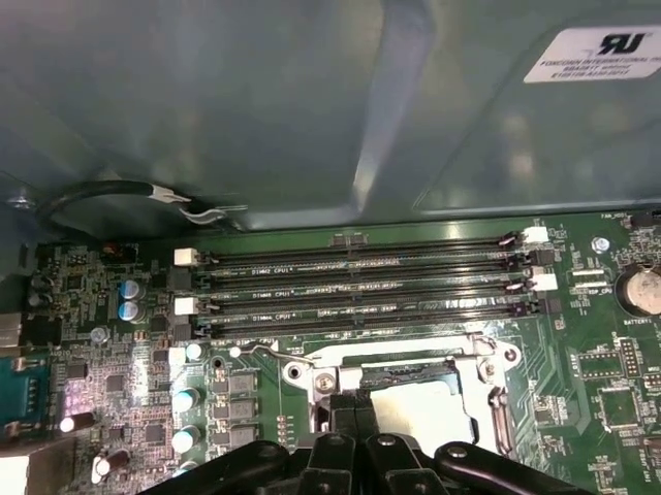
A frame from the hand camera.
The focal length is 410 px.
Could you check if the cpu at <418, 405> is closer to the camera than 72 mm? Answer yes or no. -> no
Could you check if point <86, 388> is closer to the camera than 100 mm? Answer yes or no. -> no
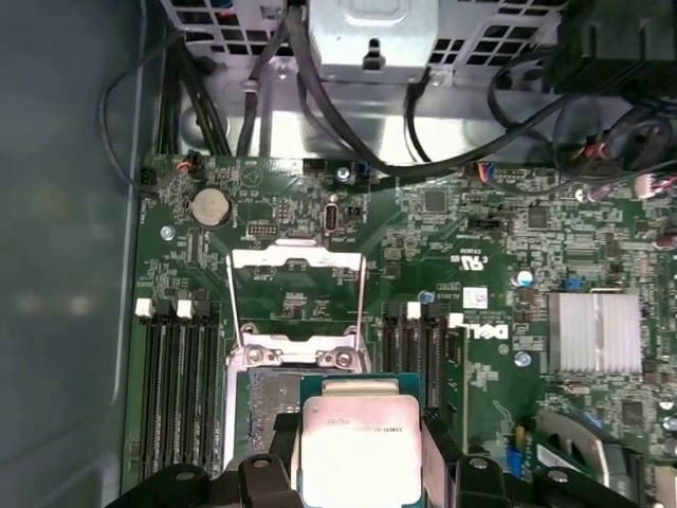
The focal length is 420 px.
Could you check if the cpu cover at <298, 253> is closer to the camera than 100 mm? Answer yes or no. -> no
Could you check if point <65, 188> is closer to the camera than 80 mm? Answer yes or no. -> no
